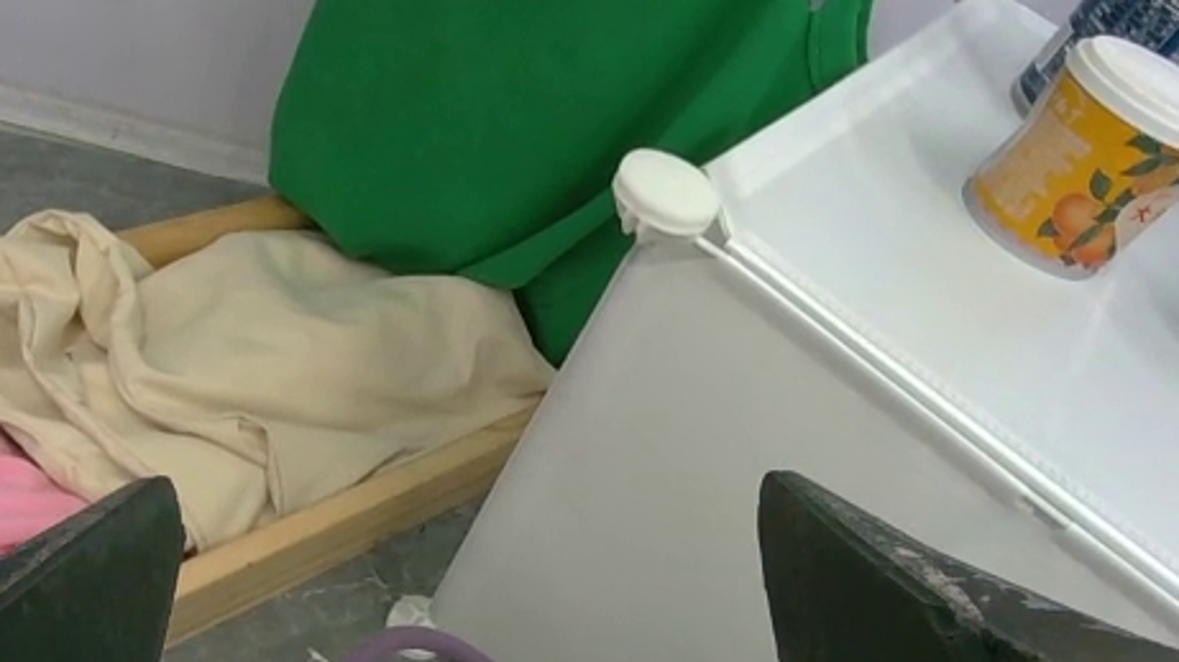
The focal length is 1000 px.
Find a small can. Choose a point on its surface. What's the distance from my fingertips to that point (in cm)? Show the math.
Where the fingertips would meet: pixel (465, 498), depth ≈ 14.9 cm
Small can: pixel (1126, 129), depth ≈ 36.0 cm
Ahead = object depth - fingertip depth = 36.0 - 14.9 = 21.1 cm
Right of the fingertips ≈ 23.7 cm
Down from the fingertips ≈ -10.7 cm
Distance = sqrt(ahead^2 + right^2 + down^2) = sqrt(21.1^2 + 23.7^2 + (-10.7)^2) = 33.5 cm
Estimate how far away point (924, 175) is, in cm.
41.7
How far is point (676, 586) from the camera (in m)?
0.406
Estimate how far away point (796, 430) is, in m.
0.337
